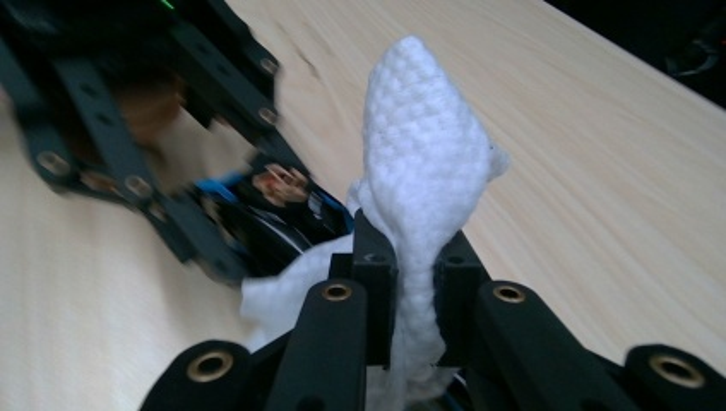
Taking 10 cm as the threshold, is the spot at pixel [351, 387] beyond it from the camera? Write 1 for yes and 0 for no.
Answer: 0
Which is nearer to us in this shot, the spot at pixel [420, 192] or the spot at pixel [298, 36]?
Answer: The spot at pixel [420, 192].
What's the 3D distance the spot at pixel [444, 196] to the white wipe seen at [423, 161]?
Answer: About 1 cm.
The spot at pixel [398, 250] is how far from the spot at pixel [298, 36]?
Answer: About 29 cm.
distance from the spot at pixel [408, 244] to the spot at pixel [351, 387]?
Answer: About 4 cm.
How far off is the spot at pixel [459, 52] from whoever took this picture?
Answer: About 34 cm.
